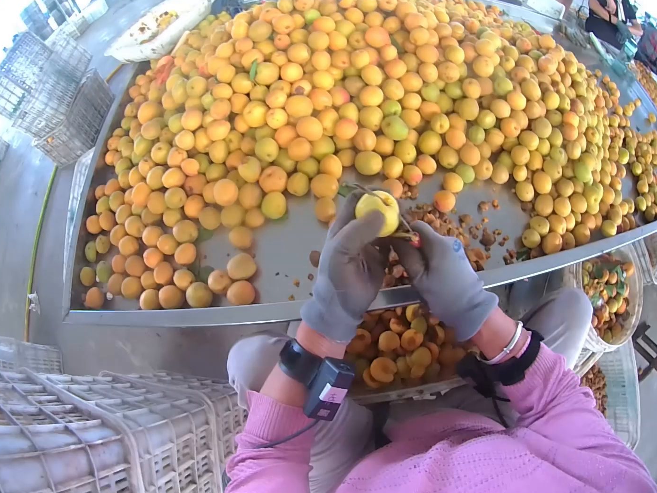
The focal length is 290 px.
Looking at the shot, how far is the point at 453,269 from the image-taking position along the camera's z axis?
0.283m

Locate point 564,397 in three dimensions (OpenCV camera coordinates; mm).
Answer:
(281, 182, 220)

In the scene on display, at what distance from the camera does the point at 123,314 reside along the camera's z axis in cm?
39.0

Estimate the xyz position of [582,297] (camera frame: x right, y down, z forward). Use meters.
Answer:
(0.440, 0.093, 0.350)

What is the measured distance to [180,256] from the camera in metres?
0.439

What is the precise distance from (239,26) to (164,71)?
30.3cm

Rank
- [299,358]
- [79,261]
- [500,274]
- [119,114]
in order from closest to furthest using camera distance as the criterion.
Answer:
[299,358]
[500,274]
[79,261]
[119,114]

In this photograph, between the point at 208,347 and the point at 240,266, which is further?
the point at 208,347

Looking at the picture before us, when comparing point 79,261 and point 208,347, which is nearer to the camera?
point 79,261

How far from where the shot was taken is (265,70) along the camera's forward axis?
1.443 feet

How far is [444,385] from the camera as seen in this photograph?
51.7 centimetres

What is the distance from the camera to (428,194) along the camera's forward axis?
0.503 m

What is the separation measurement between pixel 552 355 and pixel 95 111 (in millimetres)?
2044

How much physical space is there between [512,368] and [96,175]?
2.909 ft

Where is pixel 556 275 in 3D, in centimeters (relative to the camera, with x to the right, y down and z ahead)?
(56.2, 7.8, 54.7)

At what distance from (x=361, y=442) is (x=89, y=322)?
0.524 m

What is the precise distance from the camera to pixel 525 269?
0.395m

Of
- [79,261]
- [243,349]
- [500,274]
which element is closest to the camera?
[243,349]

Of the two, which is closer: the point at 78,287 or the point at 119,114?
the point at 78,287

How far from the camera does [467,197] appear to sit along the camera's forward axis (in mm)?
504

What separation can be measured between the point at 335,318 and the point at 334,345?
3.5 centimetres

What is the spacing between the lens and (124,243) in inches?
17.65

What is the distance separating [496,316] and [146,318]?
49.3 cm
